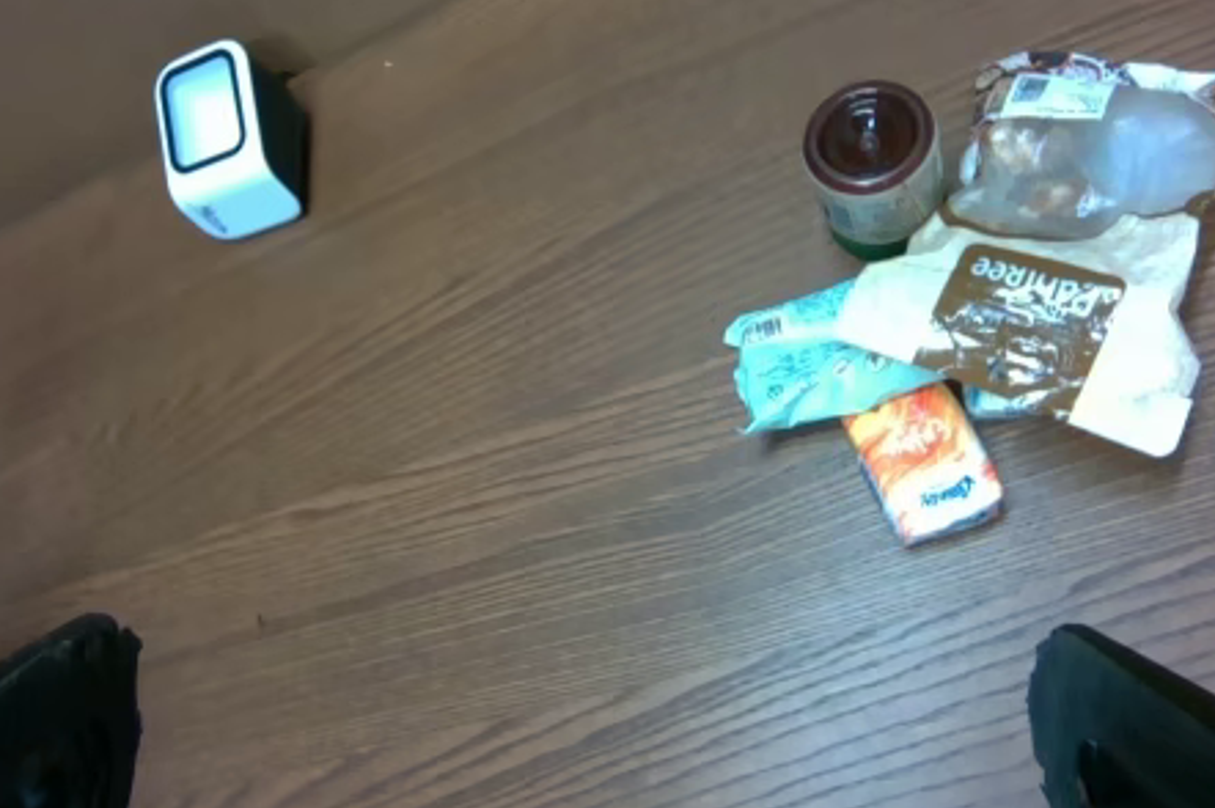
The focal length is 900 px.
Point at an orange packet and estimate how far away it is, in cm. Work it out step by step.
Location: (927, 465)
Opposite edges: (899, 400), (956, 531)
Size in the image = sqrt((956 - 899)^2 + (531 - 400)^2) = 143 px
True size: about 6.8 cm
Depth = focal length * true size / size in the image = 900 * 6.8 / 143 = 42.8 cm
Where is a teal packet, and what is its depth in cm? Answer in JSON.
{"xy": [812, 380], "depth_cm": 45.4}
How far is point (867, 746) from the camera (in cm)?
41.8
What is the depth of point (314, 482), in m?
0.60
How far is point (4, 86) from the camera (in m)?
0.73
